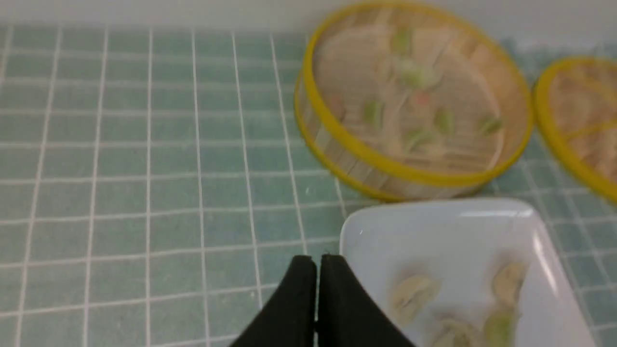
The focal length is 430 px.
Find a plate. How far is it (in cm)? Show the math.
Position in the image: (449, 240)
Edges: (467, 199), (467, 321)
Apparent size = 321 - 199 = 122 px
Actual size ≈ 12.1 cm
Distance from the camera = focal length × actual size / apparent size = 430 × 12.1 / 122 = 42.6 cm
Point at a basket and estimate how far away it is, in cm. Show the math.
Position in the image: (414, 116)
Edges: (294, 101), (530, 101)
Apparent size = 530 - 294 = 236 px
Actual size ≈ 25.9 cm
Distance from the camera = focal length × actual size / apparent size = 430 × 25.9 / 236 = 47.2 cm
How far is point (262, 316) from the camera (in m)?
0.084
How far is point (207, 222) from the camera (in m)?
0.408
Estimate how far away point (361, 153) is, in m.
0.400
